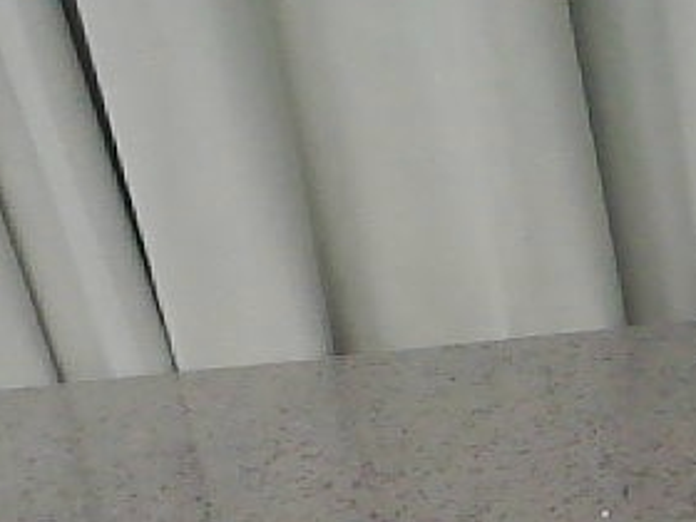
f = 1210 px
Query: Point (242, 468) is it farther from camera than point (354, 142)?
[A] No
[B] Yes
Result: [A] No
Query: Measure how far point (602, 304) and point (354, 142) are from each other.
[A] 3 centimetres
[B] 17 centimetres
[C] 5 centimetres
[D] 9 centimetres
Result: [B] 17 centimetres
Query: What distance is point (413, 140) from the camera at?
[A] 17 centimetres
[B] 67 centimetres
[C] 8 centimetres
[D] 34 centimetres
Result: [B] 67 centimetres
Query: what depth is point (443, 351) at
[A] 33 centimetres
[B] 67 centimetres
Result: [B] 67 centimetres
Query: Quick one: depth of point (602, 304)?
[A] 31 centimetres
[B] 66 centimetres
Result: [B] 66 centimetres
